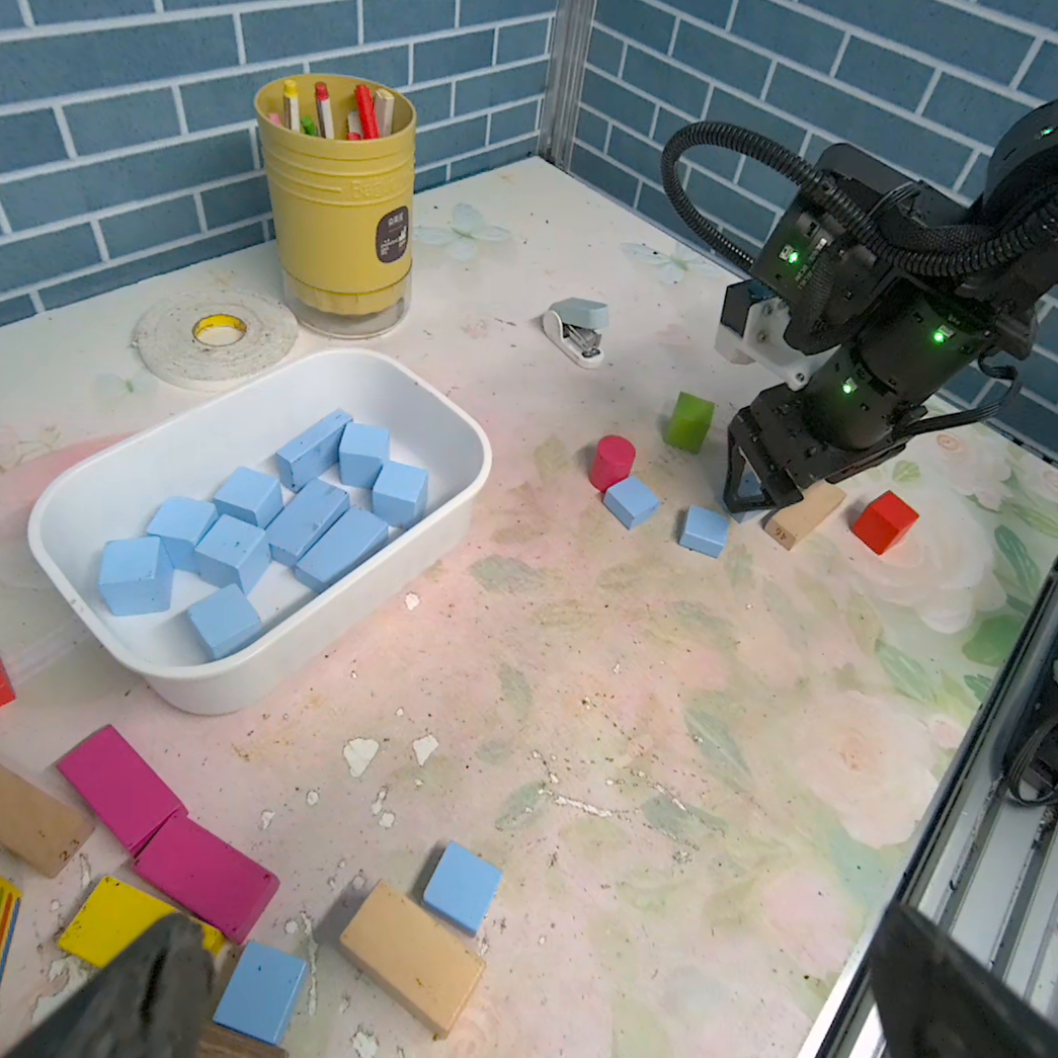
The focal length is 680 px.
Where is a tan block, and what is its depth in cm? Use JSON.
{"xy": [398, 941], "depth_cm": 29.6}
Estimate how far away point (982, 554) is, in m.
0.55
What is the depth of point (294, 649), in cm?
35.9
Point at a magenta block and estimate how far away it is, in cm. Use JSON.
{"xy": [101, 768], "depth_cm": 33.4}
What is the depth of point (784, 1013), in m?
0.33
